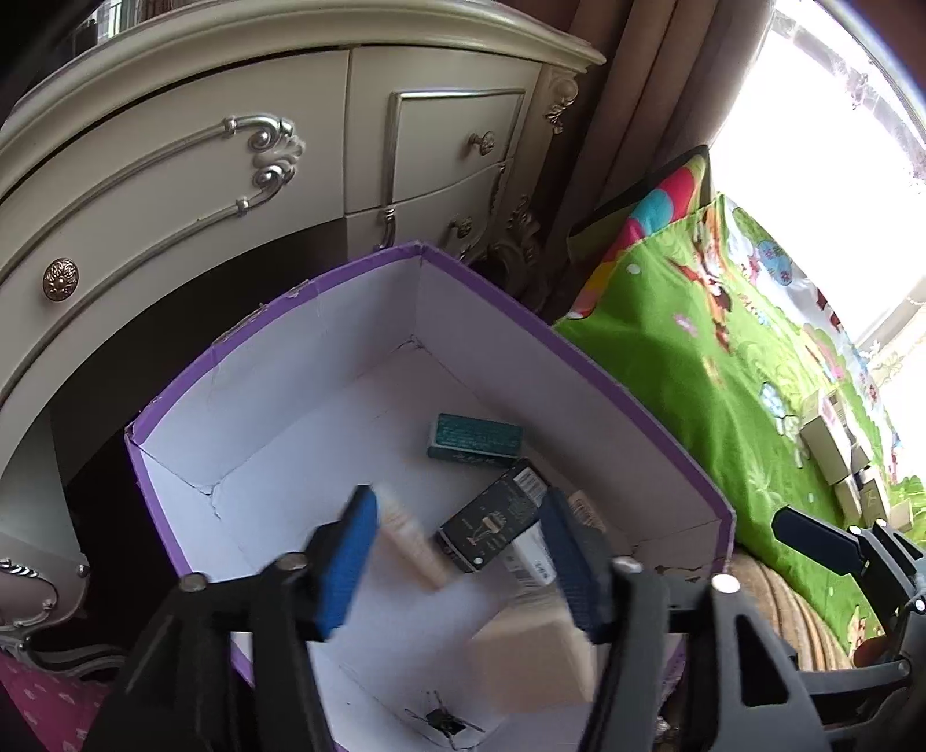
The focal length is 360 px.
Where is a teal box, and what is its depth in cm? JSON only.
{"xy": [475, 440], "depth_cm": 26.4}
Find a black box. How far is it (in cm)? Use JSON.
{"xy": [492, 524], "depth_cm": 22.5}
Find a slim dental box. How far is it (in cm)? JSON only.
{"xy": [411, 550], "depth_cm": 22.0}
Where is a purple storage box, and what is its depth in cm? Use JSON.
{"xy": [557, 364], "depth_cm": 22.5}
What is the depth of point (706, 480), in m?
0.182
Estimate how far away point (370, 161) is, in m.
0.231
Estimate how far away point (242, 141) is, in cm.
15.1
